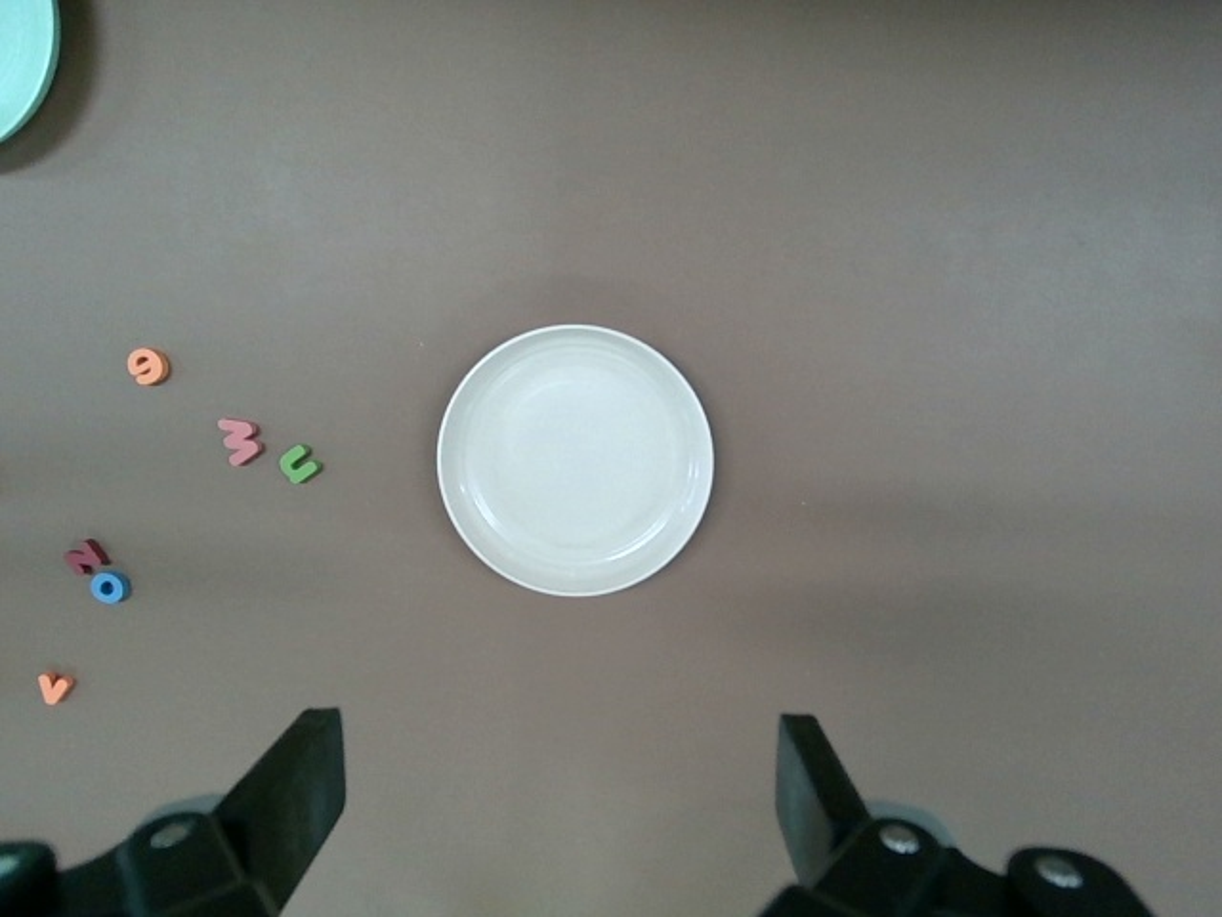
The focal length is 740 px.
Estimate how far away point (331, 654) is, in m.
0.587
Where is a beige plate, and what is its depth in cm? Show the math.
Pixel: (575, 459)
Endpoints: (436, 461), (715, 461)
Size in pixels = 715 − 436 = 279 px
Physical size ≈ 20.1 cm
Depth = focal length × physical size / size in pixels = 740 × 20.1 / 279 = 53.3 cm
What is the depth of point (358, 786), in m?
0.607
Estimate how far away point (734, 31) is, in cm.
50.0
